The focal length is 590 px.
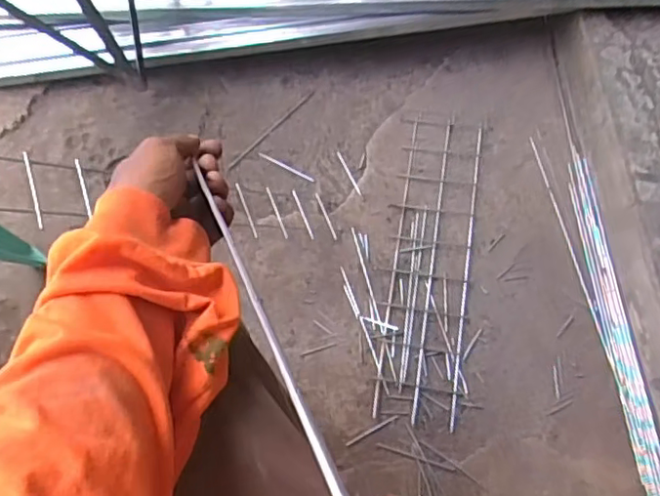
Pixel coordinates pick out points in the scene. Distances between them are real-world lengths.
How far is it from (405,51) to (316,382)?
0.611m

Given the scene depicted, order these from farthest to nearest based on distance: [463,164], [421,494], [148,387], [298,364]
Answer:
[463,164]
[298,364]
[421,494]
[148,387]

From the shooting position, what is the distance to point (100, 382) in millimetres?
278

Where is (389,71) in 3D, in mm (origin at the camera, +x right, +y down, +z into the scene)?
(105, -313, 1055)

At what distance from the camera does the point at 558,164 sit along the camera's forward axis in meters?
0.959

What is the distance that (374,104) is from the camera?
1.025 metres

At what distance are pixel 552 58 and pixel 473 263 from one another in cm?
41.2

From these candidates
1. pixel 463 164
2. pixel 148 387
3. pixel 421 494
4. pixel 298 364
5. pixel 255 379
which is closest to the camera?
pixel 148 387

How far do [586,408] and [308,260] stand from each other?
0.445 metres

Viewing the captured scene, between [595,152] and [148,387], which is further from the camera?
[595,152]

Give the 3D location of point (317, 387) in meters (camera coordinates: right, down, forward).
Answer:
(-0.017, 0.198, 0.843)

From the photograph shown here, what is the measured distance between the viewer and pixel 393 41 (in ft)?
3.547

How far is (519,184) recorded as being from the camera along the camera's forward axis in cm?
94.7

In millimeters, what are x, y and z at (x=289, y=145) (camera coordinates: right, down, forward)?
(-68, -171, 995)

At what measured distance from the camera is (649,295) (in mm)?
797

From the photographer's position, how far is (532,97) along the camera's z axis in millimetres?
1009

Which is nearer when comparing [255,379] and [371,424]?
[255,379]

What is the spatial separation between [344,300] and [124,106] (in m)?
0.529

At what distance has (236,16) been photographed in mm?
1022

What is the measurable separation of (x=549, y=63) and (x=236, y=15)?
546 mm

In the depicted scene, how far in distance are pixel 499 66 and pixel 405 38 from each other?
17.6 centimetres

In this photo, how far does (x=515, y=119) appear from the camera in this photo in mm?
989

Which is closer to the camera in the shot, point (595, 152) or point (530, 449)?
point (530, 449)
